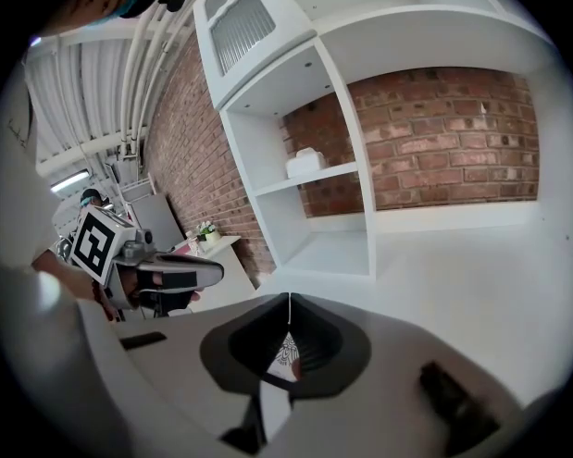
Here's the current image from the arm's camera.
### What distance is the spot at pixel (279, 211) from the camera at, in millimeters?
436 millimeters.

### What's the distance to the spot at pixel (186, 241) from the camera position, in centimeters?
149.1 centimeters.

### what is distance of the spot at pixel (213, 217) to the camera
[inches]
47.3 inches.

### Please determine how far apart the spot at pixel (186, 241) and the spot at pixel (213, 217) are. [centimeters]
66.6 centimeters.

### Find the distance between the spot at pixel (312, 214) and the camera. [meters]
0.656 meters.

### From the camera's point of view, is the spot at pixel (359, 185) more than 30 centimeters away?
Yes.

